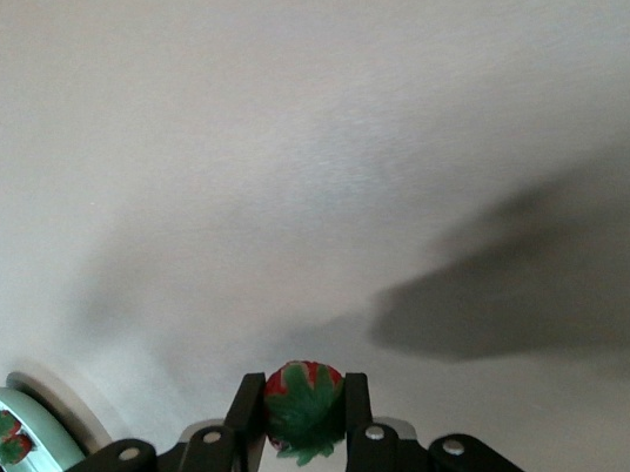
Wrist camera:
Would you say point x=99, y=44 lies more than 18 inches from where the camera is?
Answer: No
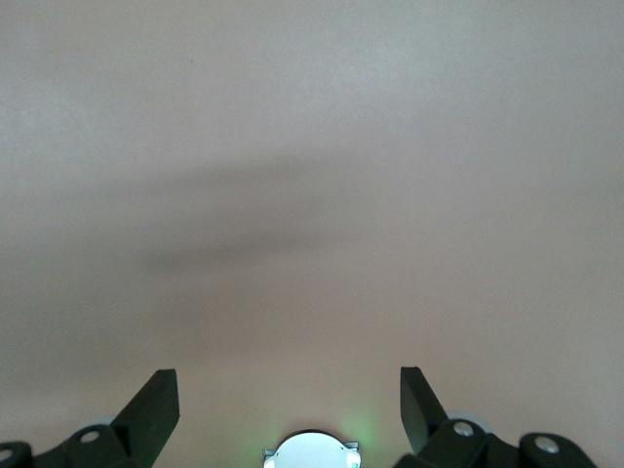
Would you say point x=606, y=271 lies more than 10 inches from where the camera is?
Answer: Yes
